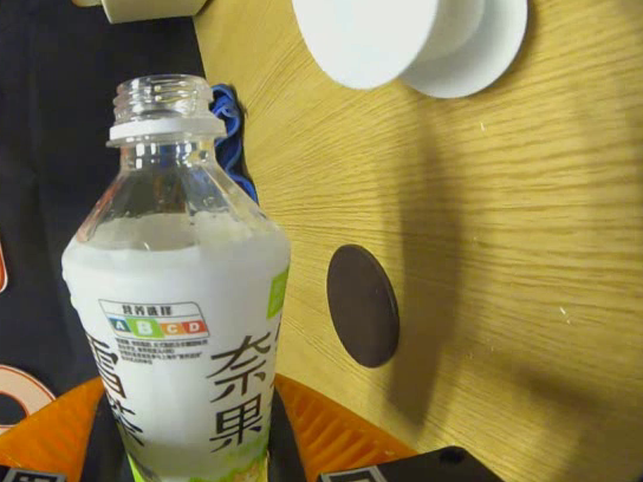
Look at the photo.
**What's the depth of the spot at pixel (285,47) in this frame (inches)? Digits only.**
11.2

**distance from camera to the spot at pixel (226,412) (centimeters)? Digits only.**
8.9

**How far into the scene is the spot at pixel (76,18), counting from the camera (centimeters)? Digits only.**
40.1

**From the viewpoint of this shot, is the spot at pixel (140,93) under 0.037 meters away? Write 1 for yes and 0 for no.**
0

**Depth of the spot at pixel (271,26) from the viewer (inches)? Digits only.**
11.5

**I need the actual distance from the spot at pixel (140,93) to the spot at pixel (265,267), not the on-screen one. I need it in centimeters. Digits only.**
5.7

